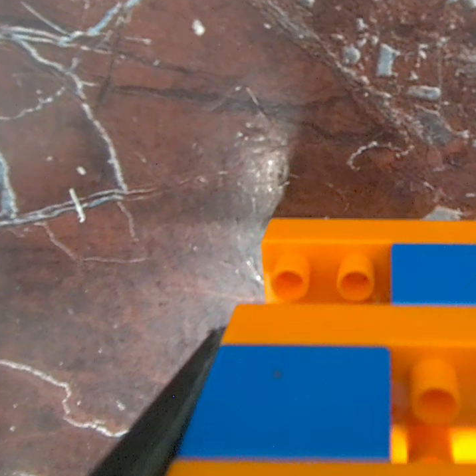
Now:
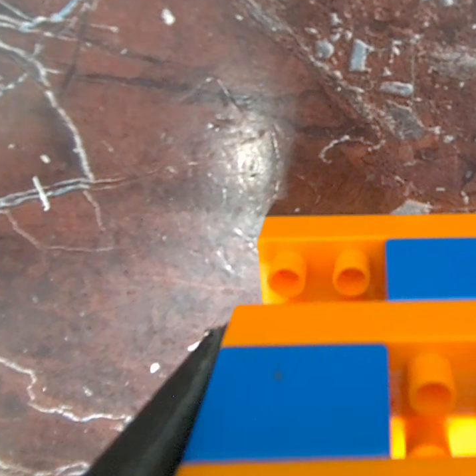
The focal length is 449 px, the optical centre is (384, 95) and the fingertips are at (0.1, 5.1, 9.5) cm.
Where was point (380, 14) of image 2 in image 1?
[406, 18]
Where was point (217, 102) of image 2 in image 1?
[246, 110]
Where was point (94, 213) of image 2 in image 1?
[128, 223]
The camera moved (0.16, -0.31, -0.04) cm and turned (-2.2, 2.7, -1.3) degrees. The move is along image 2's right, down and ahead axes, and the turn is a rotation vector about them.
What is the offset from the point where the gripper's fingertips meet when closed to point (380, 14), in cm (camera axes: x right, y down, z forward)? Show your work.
In image 1: (406, 18)
Lens distortion: small
With the camera's turn undone = (406, 18) rotated by (2.2, -2.7, 1.3) degrees = (387, 1)
Parallax in y = 1 - 14 = -13 px
Pixels from centre = 1 - 95 = -94 px
Depth = (focal length × move down - pixels from centre × move ahead) / parallax = (449 × (-0.31) - (-94) × (-0.04)) / (-13) = (-139.19 - 3.76) / (-13) = -142.95 / (-13) = 11.0 cm
Right of the camera ≈ -0.1 cm
Down from the camera ≈ -1.8 cm
Offset = (right, down, depth) - fingertips = (-0.1, -1.8, 11.0) - (0.1, 5.1, 9.5) = (-0.2, -6.9, 1.5) cm
Would the fingertips close on that exact spot? no
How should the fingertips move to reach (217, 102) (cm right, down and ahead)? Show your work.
In image 1: (246, 110)
Lens distortion: small
With the camera's turn undone = (246, 110) rotated by (2.2, -2.7, 1.3) degrees = (222, 89)
Parallax in y = 89 - 102 = -13 px
Pixels from centre = 89 - 95 = -6 px
Depth = (focal length × move down - pixels from centre × move ahead) / parallax = (449 × (-0.31) - (-6) × (-0.04)) / (-13) = (-139.19 - 0.24) / (-13) = -139.43 / (-13) = 10.7 cm
Right of the camera = (x - centre x) × depth / focal length = (217 - 384) × 10.7 / 449 = -4.0 cm
Down from the camera = (y - centre y) × depth / focal length = (102 - 95) × 10.7 / 449 = 0.2 cm
Offset = (right, down, depth) - fingertips = (-4.0, 0.2, 10.7) - (0.1, 5.1, 9.5) = (-4.1, -4.9, 1.2) cm
Would the fingertips close on that exact spot? no
